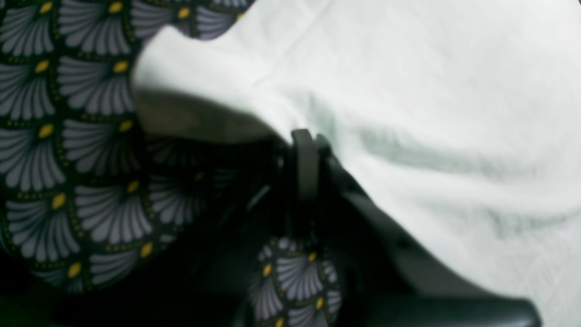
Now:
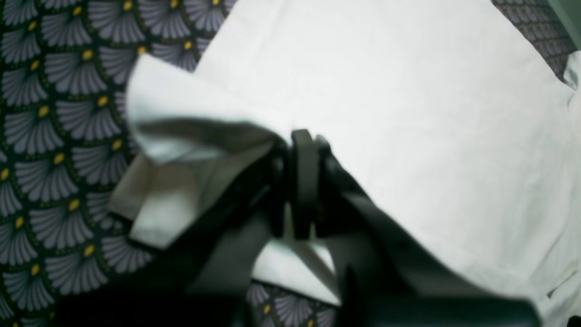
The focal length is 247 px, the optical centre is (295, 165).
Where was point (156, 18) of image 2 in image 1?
out of view
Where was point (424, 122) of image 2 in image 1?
[544, 13]
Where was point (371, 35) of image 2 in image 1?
out of view
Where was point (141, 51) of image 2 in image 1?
out of view
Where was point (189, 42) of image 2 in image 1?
out of view
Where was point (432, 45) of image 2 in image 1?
out of view
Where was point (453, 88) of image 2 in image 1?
out of view
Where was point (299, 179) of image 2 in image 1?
on the gripper
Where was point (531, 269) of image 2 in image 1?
out of view
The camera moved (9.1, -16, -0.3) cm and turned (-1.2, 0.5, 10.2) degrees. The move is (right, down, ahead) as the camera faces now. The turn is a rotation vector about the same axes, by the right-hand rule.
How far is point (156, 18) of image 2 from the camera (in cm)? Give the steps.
In image 1: out of view, so can't triangulate
Estimated depth ≈ 16.4 cm
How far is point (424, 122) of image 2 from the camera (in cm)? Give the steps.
In image 1: (544, 13)
Lens distortion: too large to triangulate
Estimated depth ≈ 24.5 cm
